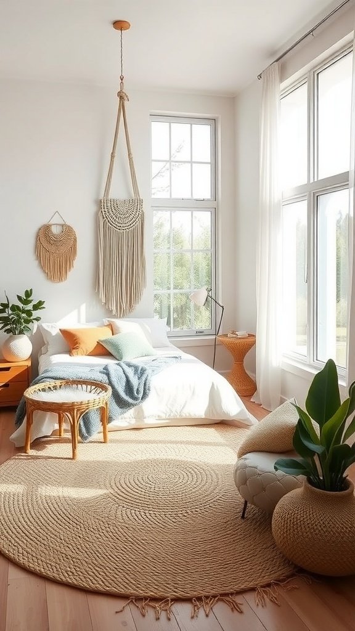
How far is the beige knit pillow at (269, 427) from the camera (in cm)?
273.8
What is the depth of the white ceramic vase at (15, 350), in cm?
479.3
